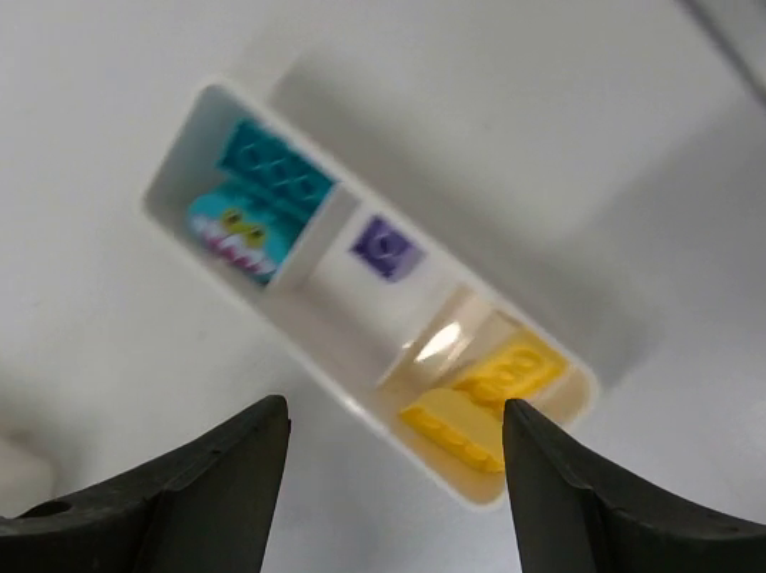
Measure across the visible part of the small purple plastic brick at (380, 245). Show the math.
Physical size ≈ 3.5 cm
Edge pixels: (362, 230), (409, 270)
Size in the image = √((409 − 362)² + (270 − 230)²) = 62 px
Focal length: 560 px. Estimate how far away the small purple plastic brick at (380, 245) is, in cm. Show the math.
Depth = focal length × physical size / size in the image = 560 × 3.5 / 62 = 31.6 cm
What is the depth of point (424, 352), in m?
0.35
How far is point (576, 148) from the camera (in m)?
0.31
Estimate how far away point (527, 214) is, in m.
0.32
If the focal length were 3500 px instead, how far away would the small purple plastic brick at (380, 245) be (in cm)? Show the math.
Depth = focal length × physical size / size in the image = 3500 × 3.5 / 62 = 197.6 cm
